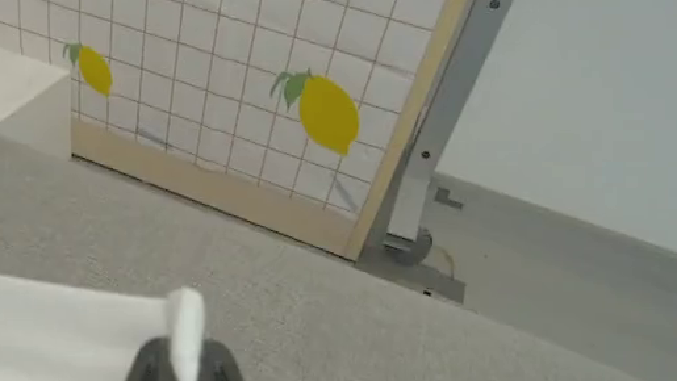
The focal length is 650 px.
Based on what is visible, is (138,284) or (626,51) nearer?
(138,284)

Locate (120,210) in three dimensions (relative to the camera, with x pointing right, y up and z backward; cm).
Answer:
(-12.1, -1.0, -35.6)

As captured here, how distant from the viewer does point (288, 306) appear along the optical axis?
333 mm

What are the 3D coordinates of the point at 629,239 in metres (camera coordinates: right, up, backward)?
(0.403, -0.078, -1.059)

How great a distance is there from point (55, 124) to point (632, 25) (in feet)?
2.476

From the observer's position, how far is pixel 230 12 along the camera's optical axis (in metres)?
0.824

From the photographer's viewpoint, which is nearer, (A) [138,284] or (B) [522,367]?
(A) [138,284]

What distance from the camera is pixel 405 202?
976 mm

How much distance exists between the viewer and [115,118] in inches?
37.08

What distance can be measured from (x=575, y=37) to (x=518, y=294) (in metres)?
0.351

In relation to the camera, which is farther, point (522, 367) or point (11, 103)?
point (11, 103)

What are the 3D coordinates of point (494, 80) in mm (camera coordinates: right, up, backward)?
(200, 141, -987)

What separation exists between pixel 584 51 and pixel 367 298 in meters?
0.688

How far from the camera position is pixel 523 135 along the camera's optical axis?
3.332 ft

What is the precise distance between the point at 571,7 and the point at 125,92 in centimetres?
57.2

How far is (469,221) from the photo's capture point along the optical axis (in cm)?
111.5

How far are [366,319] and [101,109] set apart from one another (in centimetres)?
71.8

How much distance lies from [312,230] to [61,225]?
63.3 centimetres

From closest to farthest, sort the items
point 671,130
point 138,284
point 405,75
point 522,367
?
point 138,284 < point 522,367 < point 405,75 < point 671,130

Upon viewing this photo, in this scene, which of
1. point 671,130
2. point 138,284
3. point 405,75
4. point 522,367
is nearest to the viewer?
point 138,284

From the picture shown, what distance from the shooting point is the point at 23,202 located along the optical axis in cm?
33.6

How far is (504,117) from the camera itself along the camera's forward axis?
1010 millimetres

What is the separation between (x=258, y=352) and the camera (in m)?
0.298
